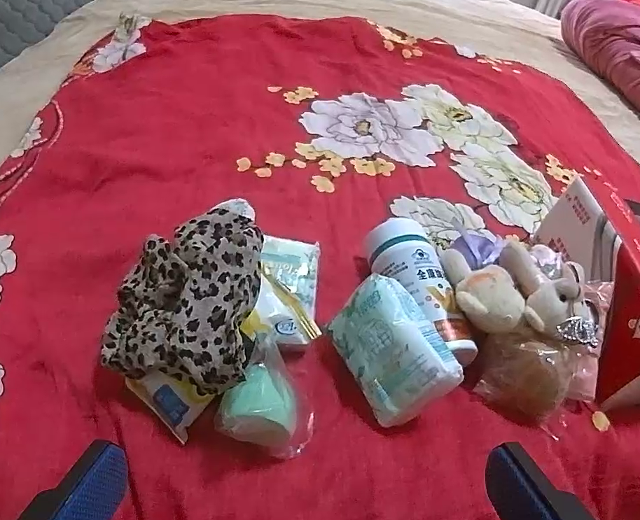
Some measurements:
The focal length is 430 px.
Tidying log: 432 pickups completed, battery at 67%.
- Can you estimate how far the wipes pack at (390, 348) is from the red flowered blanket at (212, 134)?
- around 30.0 cm
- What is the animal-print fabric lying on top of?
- some small packets
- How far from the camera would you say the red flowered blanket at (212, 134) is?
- around 42.3 cm
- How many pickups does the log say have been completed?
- The log says 432 pickups have been completed.
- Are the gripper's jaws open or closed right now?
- open
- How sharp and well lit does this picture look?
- It's fairly evenly lit but a little soft, so small print is hard to read.
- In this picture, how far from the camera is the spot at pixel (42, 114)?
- around 44.1 cm
